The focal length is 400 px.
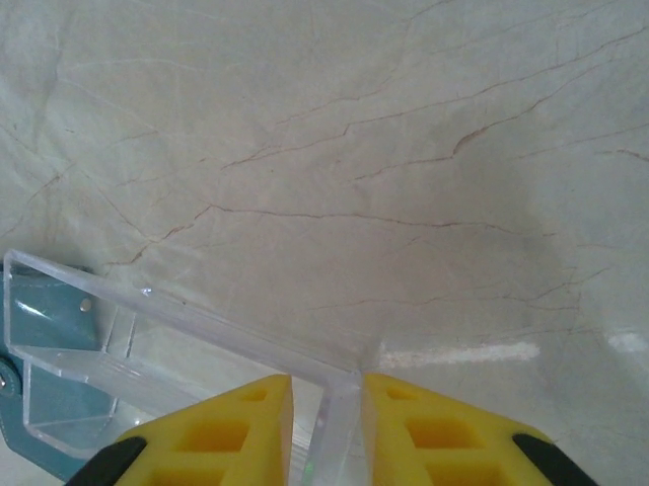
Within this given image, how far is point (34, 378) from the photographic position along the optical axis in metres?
0.177

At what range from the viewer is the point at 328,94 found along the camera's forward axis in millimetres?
129

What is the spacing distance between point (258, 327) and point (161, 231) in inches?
2.23

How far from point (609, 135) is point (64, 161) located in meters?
0.204

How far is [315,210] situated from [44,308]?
13.3 centimetres

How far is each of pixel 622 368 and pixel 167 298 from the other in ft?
0.543

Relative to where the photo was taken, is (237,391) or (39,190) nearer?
(237,391)

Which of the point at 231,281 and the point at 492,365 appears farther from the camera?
the point at 231,281

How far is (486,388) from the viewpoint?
13.2cm

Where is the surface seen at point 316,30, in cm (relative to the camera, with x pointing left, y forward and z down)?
(0.1, 12.5, -6.8)

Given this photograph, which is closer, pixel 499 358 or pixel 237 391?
pixel 237 391

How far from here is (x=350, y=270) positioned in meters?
0.140

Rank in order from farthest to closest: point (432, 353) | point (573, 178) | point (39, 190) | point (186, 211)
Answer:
point (39, 190), point (186, 211), point (432, 353), point (573, 178)

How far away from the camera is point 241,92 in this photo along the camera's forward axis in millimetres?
139

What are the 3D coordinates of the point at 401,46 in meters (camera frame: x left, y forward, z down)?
(-0.024, 0.118, -0.059)

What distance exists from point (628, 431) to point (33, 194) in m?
0.252

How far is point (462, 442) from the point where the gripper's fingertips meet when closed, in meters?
0.034

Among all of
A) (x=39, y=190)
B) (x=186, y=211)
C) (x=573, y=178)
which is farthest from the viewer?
(x=39, y=190)

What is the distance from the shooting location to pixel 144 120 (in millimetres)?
156

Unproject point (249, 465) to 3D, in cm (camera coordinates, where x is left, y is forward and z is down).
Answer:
(1.0, 5.6, 3.1)

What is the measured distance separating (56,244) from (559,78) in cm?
21.3

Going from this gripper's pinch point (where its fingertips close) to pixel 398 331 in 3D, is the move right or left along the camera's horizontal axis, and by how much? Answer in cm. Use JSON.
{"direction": "right", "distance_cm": 2.6}

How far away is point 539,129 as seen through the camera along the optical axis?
110mm

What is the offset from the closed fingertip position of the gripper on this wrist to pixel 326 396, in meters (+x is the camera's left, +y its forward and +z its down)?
(-0.001, 0.058, 0.023)

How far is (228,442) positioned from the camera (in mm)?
71

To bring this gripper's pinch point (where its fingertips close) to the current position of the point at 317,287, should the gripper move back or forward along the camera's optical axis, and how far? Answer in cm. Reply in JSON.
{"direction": "forward", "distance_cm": 5.3}

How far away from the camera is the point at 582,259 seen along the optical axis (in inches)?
4.49
